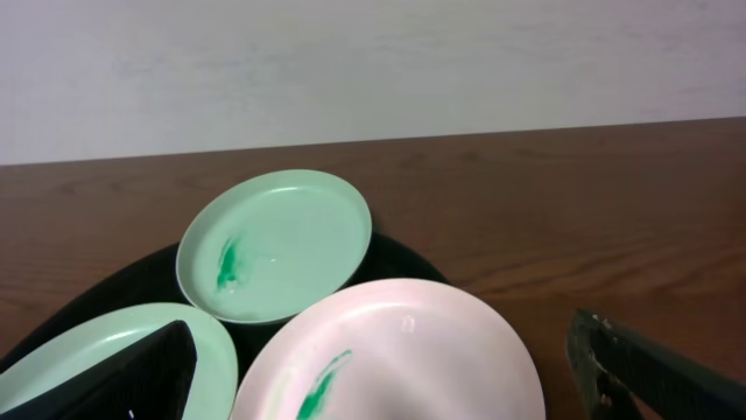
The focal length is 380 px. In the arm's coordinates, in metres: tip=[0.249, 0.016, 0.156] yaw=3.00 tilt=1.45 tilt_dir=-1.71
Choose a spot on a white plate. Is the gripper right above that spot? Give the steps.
White plate: at (400, 350)
Where the gripper would land: below the image
Offset right in the image ≈ 0.008 m
Offset up in the image ≈ 0.109 m
Image right, in the arm's axes = (cos(yaw), sin(yaw)) = (cos(3.00), sin(3.00)) = (-0.990, 0.141)
Image up, in the arm's axes = (-sin(yaw), cos(yaw)) = (-0.141, -0.990)
Move = offset right × image right + offset up × image up = 0.008 × (-0.990, 0.141) + 0.109 × (-0.141, -0.990) = (-0.023, -0.107) m
New position = tip + move = (0.249, 0.016) + (-0.023, -0.107) = (0.226, -0.091) m
Length of the move = √((-0.023)² + (-0.107)²) = 0.109 m
Lined up (within 0.02 m)? 0.109 ≥ 0.02, so no
